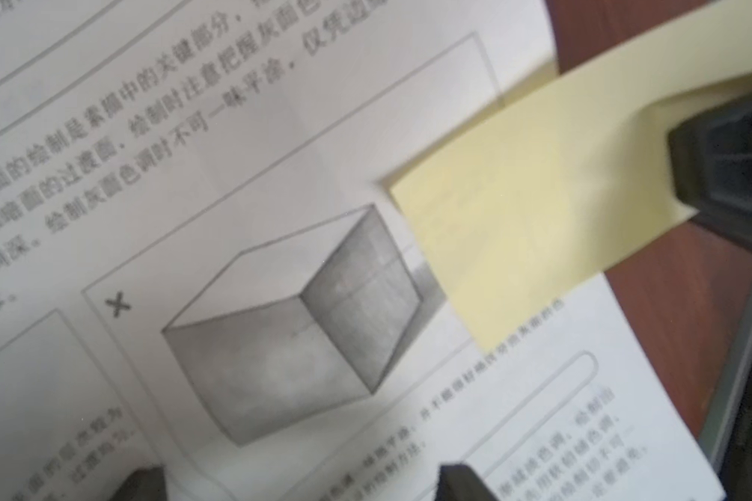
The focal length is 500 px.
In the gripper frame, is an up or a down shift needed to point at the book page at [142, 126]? up
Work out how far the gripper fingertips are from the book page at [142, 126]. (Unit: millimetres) 70
